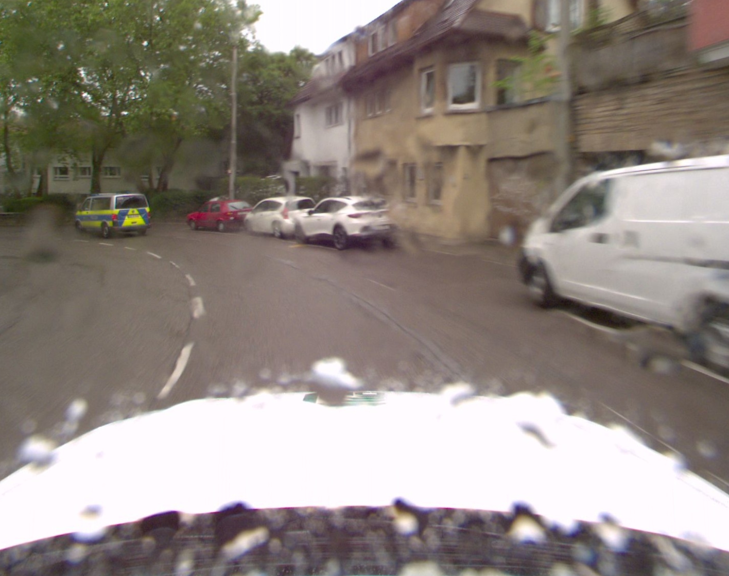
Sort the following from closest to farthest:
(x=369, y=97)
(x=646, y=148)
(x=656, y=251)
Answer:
(x=656, y=251) < (x=646, y=148) < (x=369, y=97)

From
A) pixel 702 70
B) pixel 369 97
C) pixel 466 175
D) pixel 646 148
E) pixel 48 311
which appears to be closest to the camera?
pixel 48 311

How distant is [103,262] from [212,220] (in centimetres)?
851

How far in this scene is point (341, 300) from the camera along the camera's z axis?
780 cm

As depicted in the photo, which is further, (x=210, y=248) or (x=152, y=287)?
(x=210, y=248)

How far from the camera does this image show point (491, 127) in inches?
538

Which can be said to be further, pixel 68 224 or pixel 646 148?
pixel 68 224

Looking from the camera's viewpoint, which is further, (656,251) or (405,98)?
(405,98)

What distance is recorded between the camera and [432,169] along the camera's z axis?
637 inches

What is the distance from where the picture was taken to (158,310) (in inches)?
295

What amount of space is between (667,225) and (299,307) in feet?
15.3

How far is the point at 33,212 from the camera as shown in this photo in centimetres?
3352

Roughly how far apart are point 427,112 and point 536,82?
3.65 metres

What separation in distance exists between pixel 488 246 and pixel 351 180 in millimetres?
10402

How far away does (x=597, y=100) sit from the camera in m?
10.4

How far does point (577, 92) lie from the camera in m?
10.2

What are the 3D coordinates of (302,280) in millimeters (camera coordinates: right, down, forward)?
(-1189, -162, 9486)

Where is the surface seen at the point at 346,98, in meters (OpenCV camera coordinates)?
(-0.84, -8.46, 21.55)

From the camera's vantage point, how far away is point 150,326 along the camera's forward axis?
6529 mm

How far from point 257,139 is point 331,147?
13.9 meters

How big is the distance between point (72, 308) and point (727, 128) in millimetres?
10958

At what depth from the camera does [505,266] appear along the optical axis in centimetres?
1026

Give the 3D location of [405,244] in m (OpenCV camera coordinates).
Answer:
(1.16, -1.31, 14.70)
